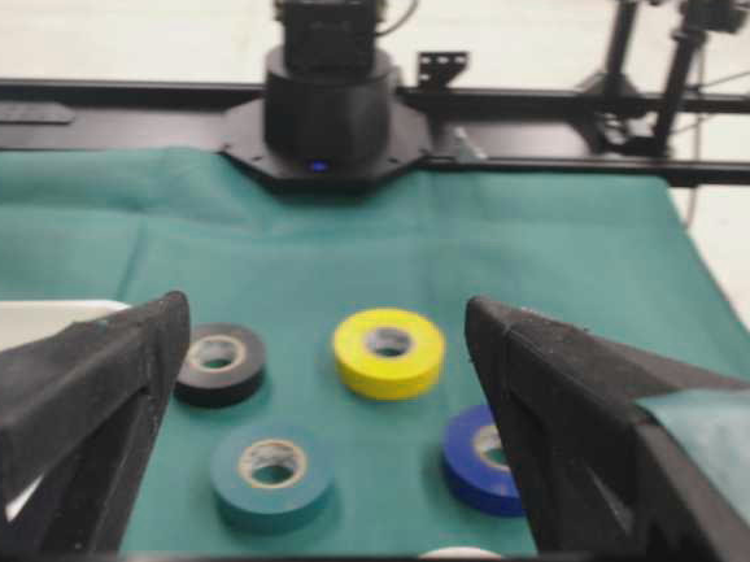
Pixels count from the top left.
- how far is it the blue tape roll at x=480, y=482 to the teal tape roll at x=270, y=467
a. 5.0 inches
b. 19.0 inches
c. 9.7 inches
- a.
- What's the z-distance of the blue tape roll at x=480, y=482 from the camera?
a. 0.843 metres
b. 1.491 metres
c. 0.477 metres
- c.
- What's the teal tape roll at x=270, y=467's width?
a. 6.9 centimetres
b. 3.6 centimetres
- a.
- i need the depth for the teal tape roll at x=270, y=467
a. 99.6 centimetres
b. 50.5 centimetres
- b.
